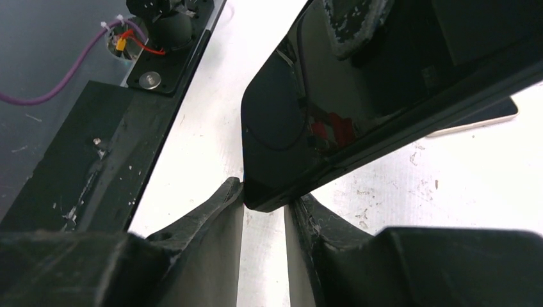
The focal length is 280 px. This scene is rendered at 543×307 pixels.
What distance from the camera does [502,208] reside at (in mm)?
333

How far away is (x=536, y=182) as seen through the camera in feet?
1.144

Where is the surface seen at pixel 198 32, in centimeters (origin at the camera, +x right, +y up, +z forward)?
(-11.0, 18.5, 42.5)

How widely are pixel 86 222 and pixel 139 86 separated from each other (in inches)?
7.34

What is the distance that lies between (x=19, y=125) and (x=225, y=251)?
1.364 ft

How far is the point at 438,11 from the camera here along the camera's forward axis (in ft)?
0.208

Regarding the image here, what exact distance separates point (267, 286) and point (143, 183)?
18.5cm

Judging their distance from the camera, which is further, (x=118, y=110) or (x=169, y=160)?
(x=118, y=110)

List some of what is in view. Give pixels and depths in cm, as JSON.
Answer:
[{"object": "glossy screen", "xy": [358, 96], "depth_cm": 8.0}]

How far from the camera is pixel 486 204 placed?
334mm

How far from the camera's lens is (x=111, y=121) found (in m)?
0.360

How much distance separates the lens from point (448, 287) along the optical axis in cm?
2.9

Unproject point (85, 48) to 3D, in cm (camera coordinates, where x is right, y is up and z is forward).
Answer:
(-27.3, 15.6, 40.8)

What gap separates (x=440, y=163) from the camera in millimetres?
356

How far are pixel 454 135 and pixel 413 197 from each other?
4.53 inches

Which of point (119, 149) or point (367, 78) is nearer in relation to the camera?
point (367, 78)

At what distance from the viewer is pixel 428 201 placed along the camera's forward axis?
0.334 meters

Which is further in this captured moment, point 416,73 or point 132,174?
point 132,174
